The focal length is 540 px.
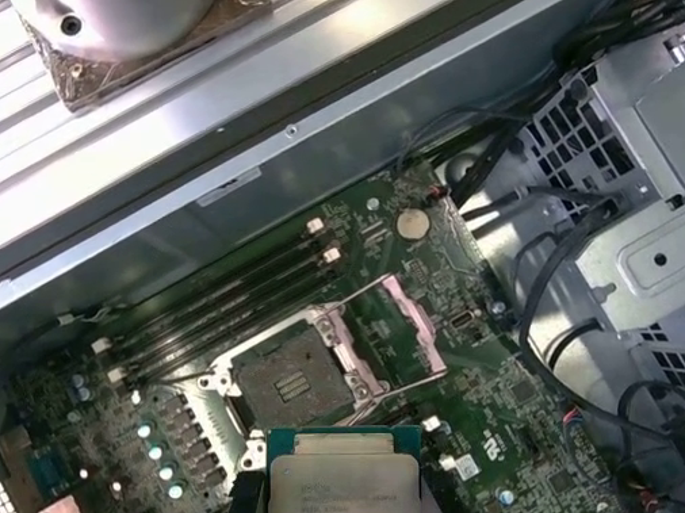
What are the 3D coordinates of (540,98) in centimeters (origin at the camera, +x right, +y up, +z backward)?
(11.8, 9.4, -33.2)

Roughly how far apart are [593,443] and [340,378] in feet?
0.52

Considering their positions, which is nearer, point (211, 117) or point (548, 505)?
point (548, 505)

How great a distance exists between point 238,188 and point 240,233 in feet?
0.25

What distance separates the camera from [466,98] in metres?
0.30

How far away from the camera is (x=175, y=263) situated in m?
0.30

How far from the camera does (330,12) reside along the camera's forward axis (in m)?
0.38

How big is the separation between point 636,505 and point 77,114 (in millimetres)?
438

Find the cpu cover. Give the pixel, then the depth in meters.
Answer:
(417,320), 0.330 meters

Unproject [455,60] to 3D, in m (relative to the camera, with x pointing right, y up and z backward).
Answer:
(0.042, 0.072, -0.206)

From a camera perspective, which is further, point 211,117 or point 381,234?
point 211,117

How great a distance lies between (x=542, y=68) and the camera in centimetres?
33.5

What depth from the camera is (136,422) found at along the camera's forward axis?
318 millimetres

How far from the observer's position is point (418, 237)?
33.5 centimetres

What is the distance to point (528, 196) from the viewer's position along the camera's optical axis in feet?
1.18

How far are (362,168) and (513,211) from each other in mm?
108

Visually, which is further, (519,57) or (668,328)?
(668,328)

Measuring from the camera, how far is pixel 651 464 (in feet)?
1.07
